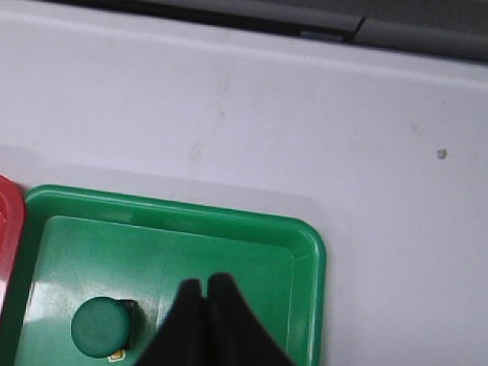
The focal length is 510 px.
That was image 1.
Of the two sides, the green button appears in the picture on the left.
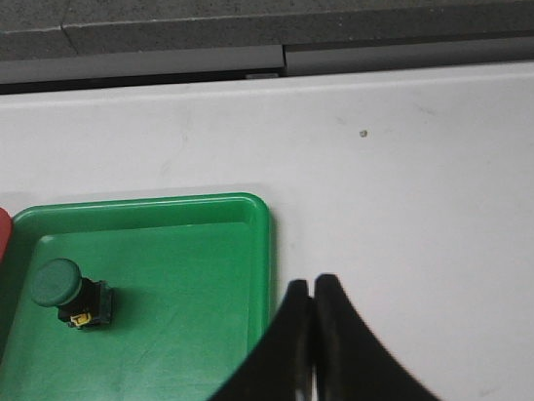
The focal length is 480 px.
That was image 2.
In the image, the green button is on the left.
